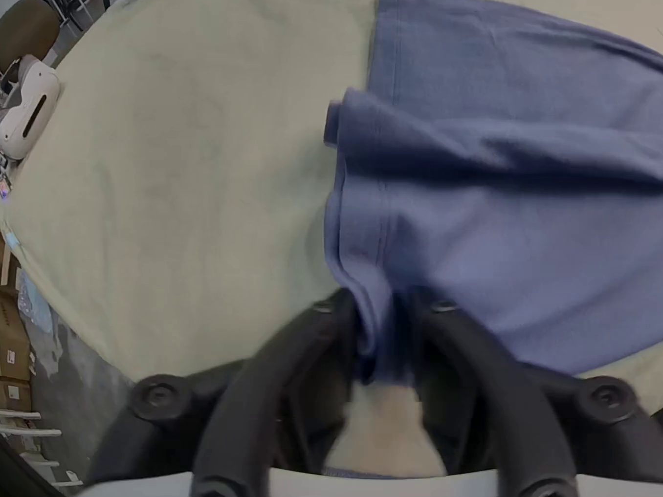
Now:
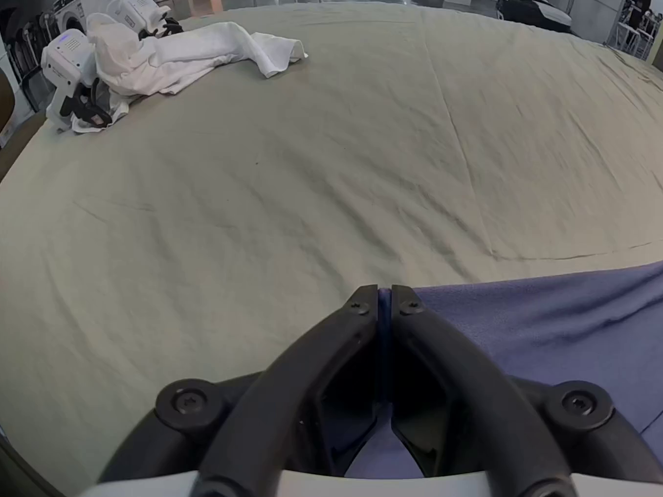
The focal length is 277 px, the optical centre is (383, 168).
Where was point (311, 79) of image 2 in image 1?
out of view
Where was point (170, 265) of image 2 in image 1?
[261, 2]
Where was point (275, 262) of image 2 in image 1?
out of view
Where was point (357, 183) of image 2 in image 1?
out of view
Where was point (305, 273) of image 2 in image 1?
out of view
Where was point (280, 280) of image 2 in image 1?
out of view
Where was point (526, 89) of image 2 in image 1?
out of view
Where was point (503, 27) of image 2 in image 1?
out of view
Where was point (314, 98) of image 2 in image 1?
out of view
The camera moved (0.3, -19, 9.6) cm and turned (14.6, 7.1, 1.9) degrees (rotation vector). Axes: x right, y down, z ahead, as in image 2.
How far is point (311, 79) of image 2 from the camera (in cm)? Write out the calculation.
Match in image 1: out of view, so can't triangulate
Depth by eye ≈ 37.3 cm
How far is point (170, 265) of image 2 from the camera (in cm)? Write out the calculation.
Match in image 1: (261, 2)
Lens distortion: too large to triangulate
Depth by eye ≈ 17.3 cm
